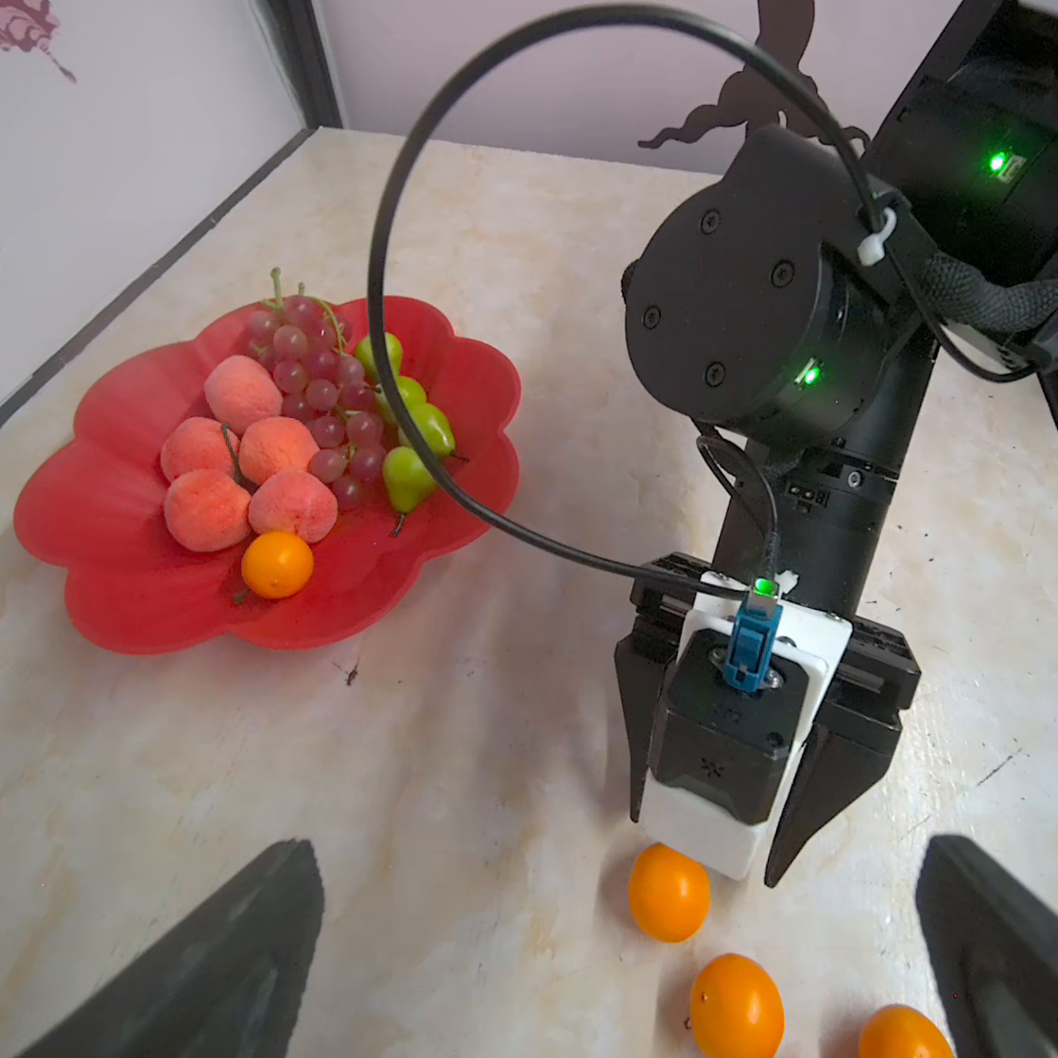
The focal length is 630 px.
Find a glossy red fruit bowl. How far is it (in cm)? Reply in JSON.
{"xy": [153, 597], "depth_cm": 31.1}
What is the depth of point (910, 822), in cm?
28.8
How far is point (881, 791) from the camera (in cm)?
29.6
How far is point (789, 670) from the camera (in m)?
0.158
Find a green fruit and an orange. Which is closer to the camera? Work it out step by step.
Green fruit: at (406, 486), depth ≈ 36.3 cm
Orange: at (739, 1022), depth ≈ 22.0 cm
Compare the depths: 22.0 < 36.3
Closer to the camera: orange
